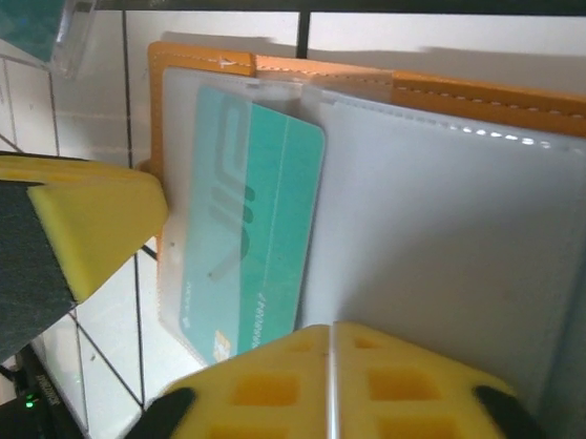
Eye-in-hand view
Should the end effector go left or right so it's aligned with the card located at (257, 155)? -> left
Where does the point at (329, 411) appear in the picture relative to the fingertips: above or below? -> below
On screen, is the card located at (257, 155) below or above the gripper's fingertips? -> above
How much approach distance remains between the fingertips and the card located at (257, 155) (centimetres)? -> 2.6
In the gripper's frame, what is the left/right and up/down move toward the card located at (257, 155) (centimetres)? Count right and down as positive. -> (-1.8, -3.5)
